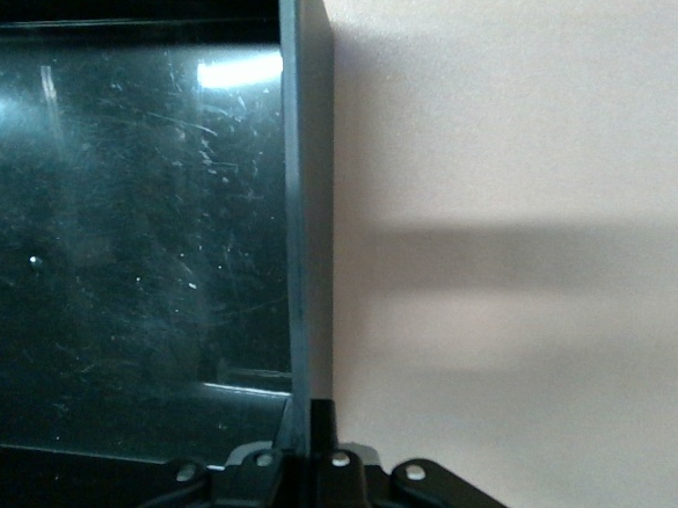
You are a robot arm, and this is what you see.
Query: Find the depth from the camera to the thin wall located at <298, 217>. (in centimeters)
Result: around 10.9 centimeters
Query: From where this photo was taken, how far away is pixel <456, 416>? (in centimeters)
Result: around 21.2 centimeters
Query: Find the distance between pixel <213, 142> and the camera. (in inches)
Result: around 7.9 inches
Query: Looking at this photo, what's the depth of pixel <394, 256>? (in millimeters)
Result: around 201 millimeters
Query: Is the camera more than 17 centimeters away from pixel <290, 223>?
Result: no
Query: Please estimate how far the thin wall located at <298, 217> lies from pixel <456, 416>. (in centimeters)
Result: around 15.0 centimeters
